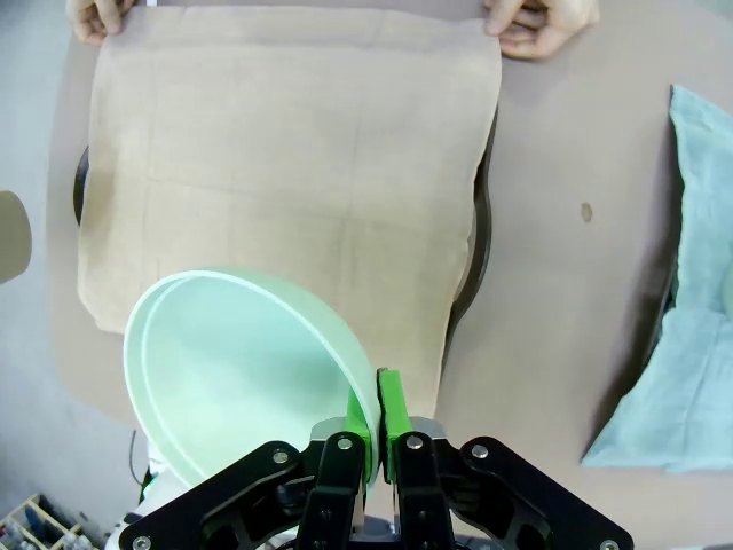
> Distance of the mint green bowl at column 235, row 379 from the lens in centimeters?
about 16.6 cm
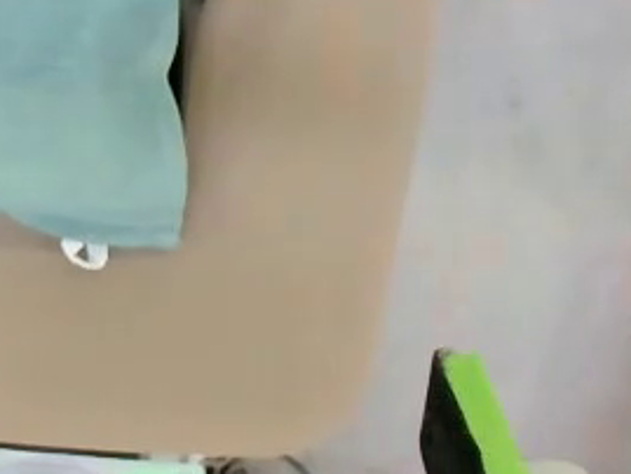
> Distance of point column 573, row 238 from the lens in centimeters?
about 154.6 cm
